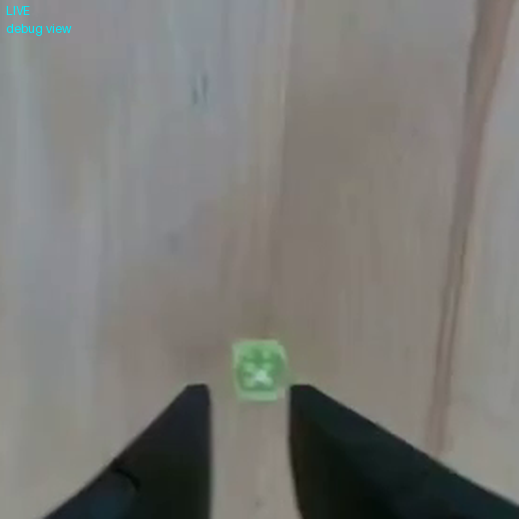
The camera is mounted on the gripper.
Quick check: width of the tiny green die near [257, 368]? About 1.5 cm
